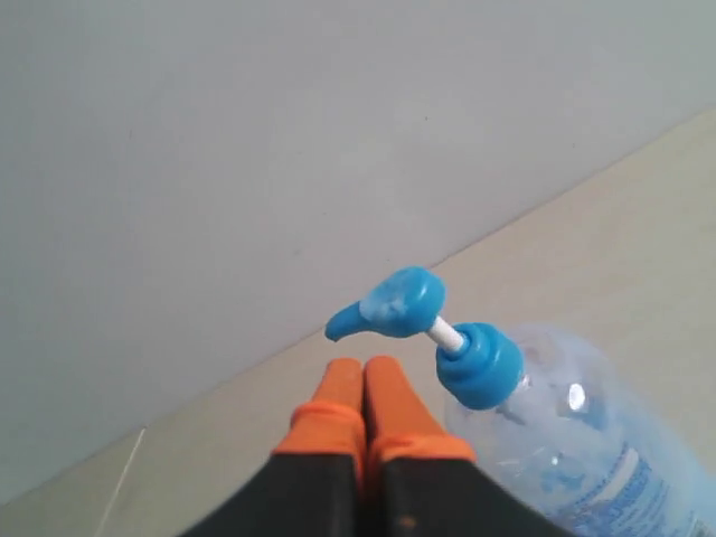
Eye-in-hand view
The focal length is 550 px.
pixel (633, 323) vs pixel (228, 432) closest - Pixel (633, 323).
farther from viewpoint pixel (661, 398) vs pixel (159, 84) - Pixel (159, 84).
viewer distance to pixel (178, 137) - 59 centimetres.
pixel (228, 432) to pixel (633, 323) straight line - 55 centimetres.
